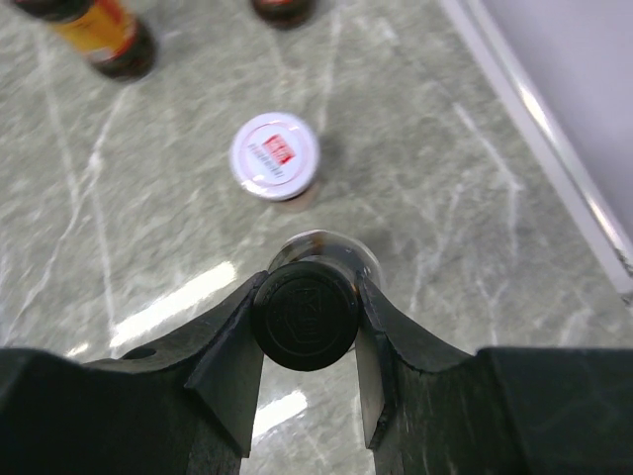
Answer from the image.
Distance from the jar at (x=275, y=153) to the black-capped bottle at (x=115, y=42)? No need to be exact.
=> The vector from the black-capped bottle at (x=115, y=42) to the jar at (x=275, y=153) has a length of 7 inches.
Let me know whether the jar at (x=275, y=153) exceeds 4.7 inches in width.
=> no
